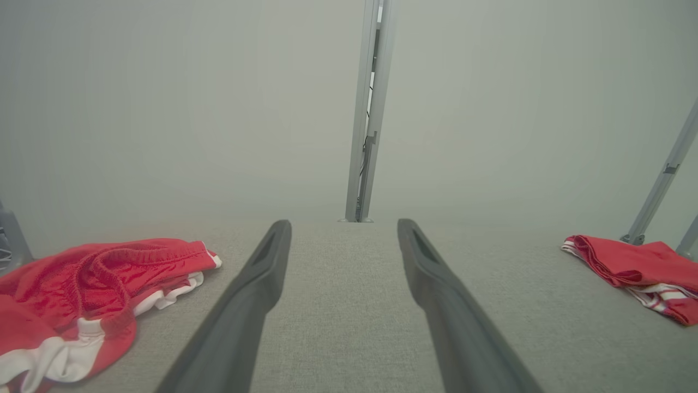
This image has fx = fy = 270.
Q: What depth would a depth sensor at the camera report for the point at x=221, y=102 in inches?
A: around 25.3 inches
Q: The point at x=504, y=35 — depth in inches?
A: around 25.4 inches
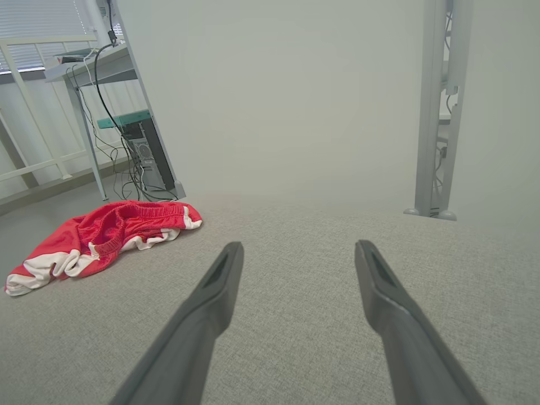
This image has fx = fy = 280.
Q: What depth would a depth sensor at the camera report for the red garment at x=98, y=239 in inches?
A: around 16.3 inches
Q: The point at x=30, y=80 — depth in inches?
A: around 77.3 inches
